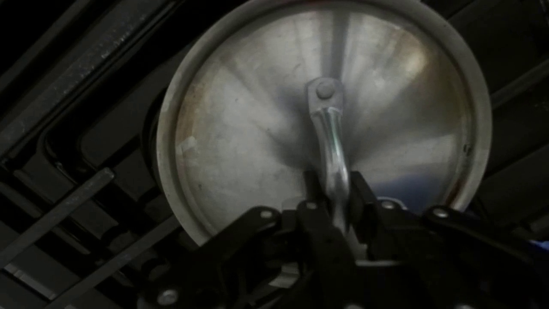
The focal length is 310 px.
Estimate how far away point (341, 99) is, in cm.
16.3
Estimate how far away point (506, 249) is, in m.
0.099
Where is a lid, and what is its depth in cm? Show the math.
Pixel: (237, 147)
Opposite edges: (157, 131), (486, 87)
Apparent span = √((486 − 157)² + (131 − 87)²) = 332 px
True span ≈ 17.3 cm
Distance from the camera = focal length × true span / apparent span = 310 × 17.3 / 332 = 16.2 cm
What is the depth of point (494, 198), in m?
0.216
